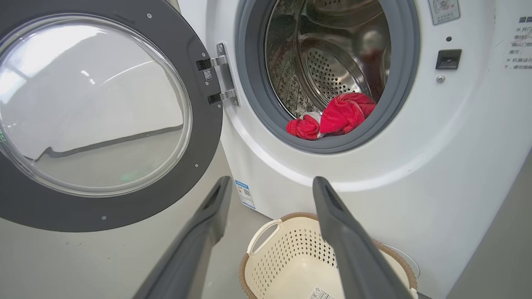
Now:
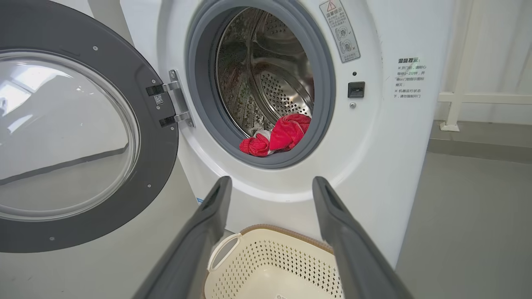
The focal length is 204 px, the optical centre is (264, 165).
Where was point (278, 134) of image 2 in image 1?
[330, 115]
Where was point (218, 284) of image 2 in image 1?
[256, 269]
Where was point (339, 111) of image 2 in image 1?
[420, 86]
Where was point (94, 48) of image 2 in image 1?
[149, 15]
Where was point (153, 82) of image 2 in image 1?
[203, 55]
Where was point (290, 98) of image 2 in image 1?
[338, 78]
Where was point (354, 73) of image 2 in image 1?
[448, 38]
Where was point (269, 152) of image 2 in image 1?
[319, 135]
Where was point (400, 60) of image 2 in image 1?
[521, 19]
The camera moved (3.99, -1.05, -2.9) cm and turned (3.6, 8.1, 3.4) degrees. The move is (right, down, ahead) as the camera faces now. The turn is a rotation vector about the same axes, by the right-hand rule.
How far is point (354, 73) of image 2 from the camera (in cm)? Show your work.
Match in image 1: (448, 38)
Lens distortion: too large to triangulate
Estimated depth ≈ 27.6 cm
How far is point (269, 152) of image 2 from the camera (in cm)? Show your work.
Match in image 1: (319, 135)
Lens distortion: small
Corrected for the turn = (319, 135) rotated by (-3.6, -8.1, -3.4) degrees = (287, 146)
Parallax in x = 287 - 269 = 18 px
Pixels from centre = 287 - 264 = 23 px
Depth = (focal length × move right - pixels from centre × move ahead) / parallax = (204 × 3.99 - 23 × (-2.9)) / 18 = (813.96 - (-66.7)) / 18 = 880.66 / 18 = 48.9 cm
